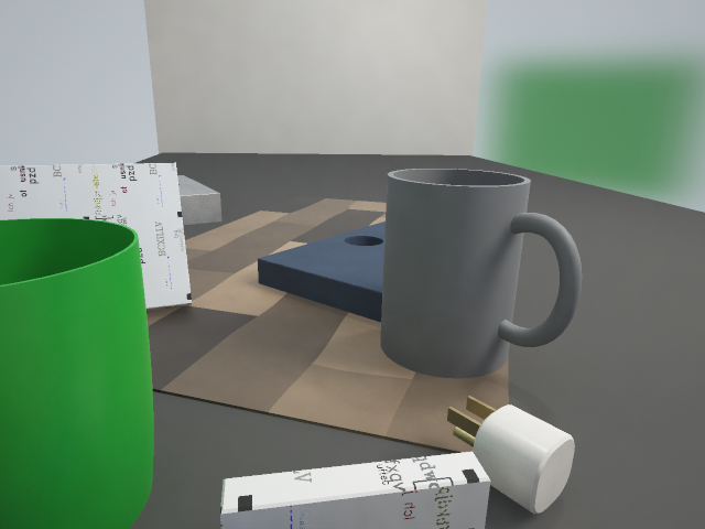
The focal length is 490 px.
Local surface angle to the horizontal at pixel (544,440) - 4 deg
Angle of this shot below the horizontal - 18 deg
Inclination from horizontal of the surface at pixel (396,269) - 90 deg
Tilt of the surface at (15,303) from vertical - 0 deg
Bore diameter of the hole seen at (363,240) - 37 millimeters
